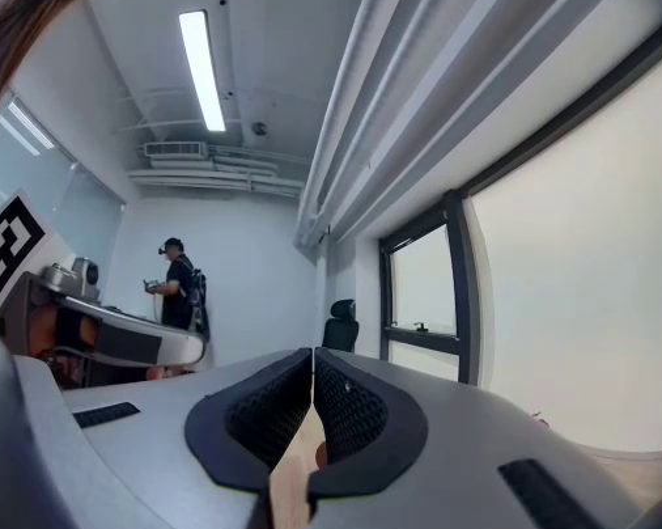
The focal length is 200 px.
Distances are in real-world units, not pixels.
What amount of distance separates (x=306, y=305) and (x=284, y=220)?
4.394 feet

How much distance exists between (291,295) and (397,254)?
160.5 cm

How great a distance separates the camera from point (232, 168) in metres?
2.353

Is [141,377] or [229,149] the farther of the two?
[229,149]

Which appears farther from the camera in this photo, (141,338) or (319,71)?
(319,71)

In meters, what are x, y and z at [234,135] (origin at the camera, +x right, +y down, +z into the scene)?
(-1.366, -1.875, 2.335)

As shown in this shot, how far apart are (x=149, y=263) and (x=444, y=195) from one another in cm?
360.0

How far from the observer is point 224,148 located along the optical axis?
230.8 centimetres

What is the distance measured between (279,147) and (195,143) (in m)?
1.175

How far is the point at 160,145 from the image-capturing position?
6.122 feet

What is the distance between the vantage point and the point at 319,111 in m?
2.005

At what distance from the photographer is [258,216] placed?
2.875 m

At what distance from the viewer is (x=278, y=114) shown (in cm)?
202.0

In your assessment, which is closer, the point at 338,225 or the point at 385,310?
the point at 385,310

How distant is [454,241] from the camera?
1.053 metres

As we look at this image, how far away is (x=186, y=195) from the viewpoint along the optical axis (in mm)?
2638

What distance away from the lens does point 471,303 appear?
0.925 m

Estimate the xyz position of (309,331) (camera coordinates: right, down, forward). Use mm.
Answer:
(-292, 949, 2703)

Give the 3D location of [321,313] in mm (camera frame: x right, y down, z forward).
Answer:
(-110, 580, 2305)

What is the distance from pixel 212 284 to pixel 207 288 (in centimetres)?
9.4

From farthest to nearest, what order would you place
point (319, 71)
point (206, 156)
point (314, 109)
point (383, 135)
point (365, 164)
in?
1. point (206, 156)
2. point (314, 109)
3. point (319, 71)
4. point (365, 164)
5. point (383, 135)

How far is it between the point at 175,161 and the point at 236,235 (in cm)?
140.5

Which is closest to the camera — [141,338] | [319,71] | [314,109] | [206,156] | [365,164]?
[141,338]
